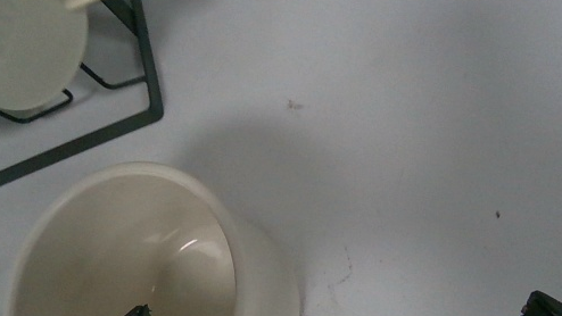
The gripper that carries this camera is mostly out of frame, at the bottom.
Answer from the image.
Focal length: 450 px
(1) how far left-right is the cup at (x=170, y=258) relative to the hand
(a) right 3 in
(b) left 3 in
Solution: (b) left 3 in
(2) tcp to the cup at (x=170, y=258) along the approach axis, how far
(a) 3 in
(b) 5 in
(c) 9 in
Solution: (b) 5 in
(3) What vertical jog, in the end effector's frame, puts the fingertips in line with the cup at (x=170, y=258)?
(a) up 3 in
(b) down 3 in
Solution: (b) down 3 in
